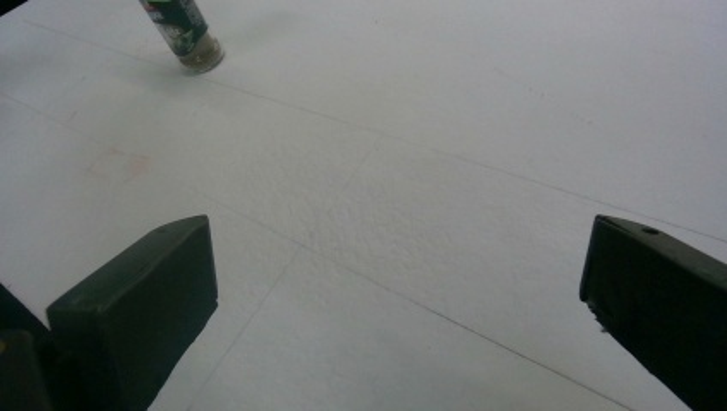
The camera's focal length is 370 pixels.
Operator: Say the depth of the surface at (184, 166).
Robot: 26.3 centimeters.
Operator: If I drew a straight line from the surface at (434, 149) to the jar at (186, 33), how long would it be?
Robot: 22.5 centimeters.
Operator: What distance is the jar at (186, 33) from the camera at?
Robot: 30.0 centimeters.
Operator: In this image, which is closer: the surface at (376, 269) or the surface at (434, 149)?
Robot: The surface at (376, 269).
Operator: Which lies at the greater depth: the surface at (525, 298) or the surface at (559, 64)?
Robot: The surface at (559, 64).
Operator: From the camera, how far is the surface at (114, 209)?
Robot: 25.2 centimeters.
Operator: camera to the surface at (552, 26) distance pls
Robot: 28.3 centimeters.
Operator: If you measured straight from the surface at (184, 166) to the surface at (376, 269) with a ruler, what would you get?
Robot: 16.1 centimeters.
